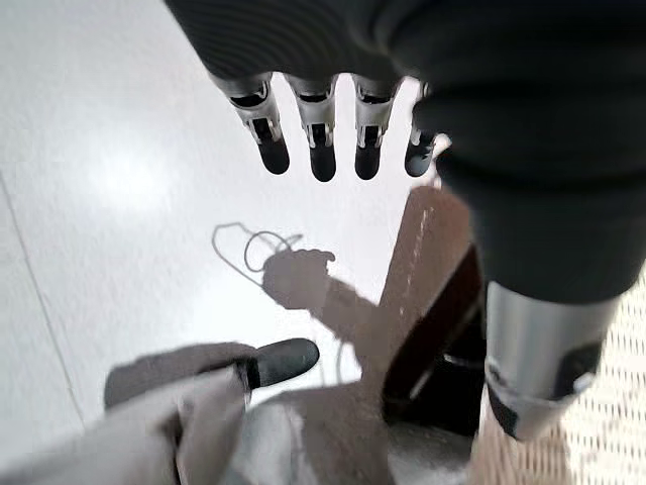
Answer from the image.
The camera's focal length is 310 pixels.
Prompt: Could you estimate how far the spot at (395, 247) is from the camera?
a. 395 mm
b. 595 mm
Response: b

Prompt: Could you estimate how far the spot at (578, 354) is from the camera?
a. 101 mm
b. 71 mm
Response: b

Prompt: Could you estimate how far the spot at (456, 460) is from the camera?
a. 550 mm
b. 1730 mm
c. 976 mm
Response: a

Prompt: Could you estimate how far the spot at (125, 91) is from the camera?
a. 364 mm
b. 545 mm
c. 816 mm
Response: b

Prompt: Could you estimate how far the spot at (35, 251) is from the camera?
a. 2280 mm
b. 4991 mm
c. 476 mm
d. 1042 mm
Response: c

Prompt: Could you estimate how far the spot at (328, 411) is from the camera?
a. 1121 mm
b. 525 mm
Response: b

